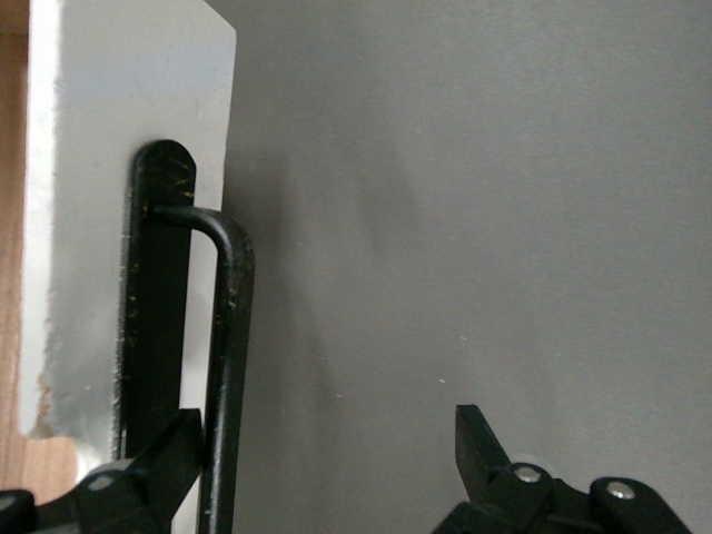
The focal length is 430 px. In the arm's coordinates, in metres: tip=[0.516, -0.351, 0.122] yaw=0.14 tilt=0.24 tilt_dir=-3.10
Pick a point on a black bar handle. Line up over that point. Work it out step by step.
Black bar handle: pixel (227, 356)
Going straight down, the gripper lands at: (390, 350)
Gap right in the picture ≈ -0.022 m
Gap up in the picture ≈ 0.038 m
Picture right, in the arm's axes = (cos(yaw), sin(yaw)) = (cos(0.14), sin(0.14)) = (0.990, 0.140)
Picture up, in the arm's axes = (-sin(yaw), cos(yaw)) = (-0.140, 0.990)
Move = gap right × picture right + gap up × picture up = -0.022 × (0.990, 0.140) + 0.038 × (-0.140, 0.990) = (-0.027, 0.035) m
Goal = tip + move = (0.516, -0.351) + (-0.027, 0.035) = (0.489, -0.316) m
Distance to move = √((-0.027)² + 0.035²) = 0.044 m
Lined up before moving (within 0.02 m)? 0.044 ≥ 0.02, so no
